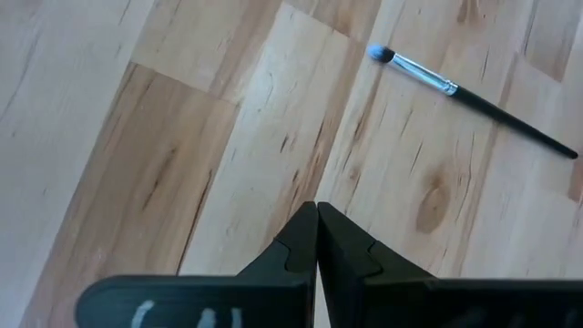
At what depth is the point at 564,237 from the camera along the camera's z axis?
18.5 cm

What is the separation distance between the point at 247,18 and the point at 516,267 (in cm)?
19.9

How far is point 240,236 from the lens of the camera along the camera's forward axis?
0.121 m

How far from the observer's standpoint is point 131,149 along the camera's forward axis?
0.355 ft

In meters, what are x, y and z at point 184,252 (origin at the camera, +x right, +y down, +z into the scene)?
(-0.043, 0.034, 0.115)

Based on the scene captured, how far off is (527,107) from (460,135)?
54mm

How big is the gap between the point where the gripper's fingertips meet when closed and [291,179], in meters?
0.025

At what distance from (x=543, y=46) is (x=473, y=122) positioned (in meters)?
0.072

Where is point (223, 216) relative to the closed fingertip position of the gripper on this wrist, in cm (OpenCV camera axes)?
(-3.8, 0.1, 1.0)

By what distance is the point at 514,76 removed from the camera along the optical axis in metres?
0.168

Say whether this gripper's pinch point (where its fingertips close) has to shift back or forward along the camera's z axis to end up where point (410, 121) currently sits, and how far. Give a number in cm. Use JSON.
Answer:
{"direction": "forward", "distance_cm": 3.7}

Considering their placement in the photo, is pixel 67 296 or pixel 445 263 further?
pixel 445 263

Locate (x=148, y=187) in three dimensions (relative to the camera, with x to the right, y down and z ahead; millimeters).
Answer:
(-55, 8, 110)

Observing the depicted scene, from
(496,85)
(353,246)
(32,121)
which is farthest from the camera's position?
(496,85)

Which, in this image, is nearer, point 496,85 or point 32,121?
point 32,121

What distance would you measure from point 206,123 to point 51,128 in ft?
0.169

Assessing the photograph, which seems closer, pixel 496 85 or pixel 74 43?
pixel 74 43

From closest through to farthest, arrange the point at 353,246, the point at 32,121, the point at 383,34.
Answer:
the point at 353,246 → the point at 32,121 → the point at 383,34

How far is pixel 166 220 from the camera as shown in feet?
0.369

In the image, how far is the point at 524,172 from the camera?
0.173 m

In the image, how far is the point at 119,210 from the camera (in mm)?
107

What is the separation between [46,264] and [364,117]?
13.7cm

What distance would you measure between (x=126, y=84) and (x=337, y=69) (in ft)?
0.283

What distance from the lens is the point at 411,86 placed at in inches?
5.74

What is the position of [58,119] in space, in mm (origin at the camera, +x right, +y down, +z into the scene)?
(-81, -16, 101)

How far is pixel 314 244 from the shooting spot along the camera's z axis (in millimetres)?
72

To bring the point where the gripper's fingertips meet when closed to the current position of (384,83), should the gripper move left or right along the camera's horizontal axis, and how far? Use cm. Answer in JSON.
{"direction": "right", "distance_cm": 3.4}
